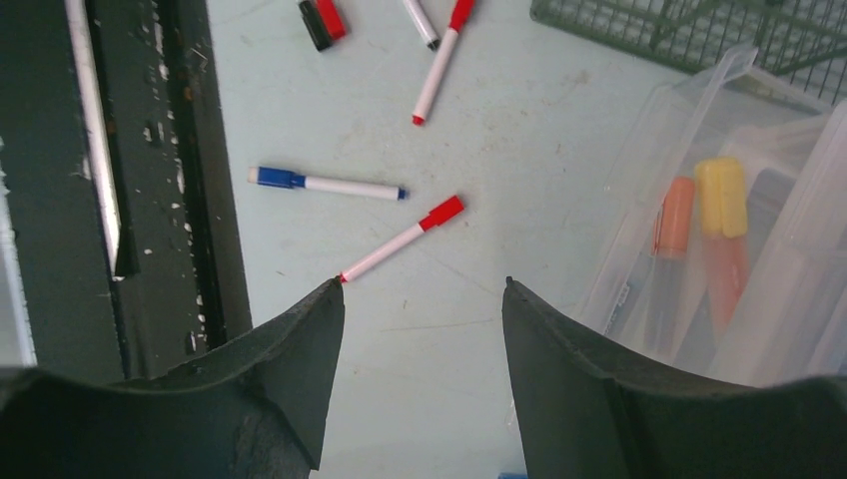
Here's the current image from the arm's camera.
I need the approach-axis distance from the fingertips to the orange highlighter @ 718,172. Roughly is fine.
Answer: 98 mm from the fingertips.
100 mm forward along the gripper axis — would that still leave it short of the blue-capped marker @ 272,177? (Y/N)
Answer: Y
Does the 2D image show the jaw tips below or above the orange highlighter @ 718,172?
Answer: The jaw tips appear below the orange highlighter @ 718,172 in the 2D image.
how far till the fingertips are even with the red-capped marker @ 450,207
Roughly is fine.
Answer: Close to 134 mm.
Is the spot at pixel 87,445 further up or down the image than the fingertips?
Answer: The spot at pixel 87,445 is further down in the image.
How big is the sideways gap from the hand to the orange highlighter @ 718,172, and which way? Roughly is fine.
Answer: Approximately 164 mm right.
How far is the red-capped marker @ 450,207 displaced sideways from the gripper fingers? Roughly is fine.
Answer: That's 19 mm right.
